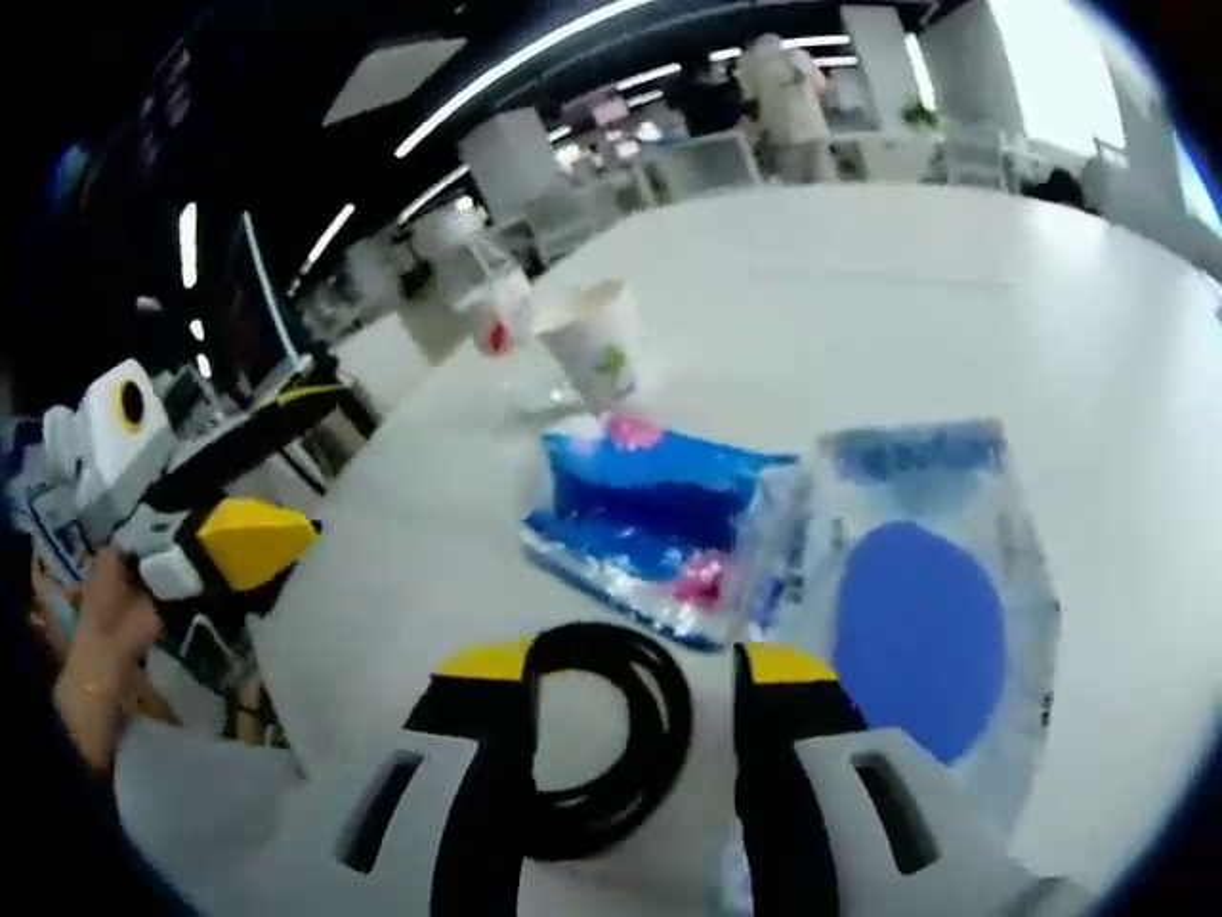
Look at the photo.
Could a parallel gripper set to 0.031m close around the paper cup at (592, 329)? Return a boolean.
False

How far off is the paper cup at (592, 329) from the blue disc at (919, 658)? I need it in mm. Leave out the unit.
240

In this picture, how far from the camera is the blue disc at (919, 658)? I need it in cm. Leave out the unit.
10.6

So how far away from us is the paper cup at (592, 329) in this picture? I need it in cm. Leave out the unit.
24.1

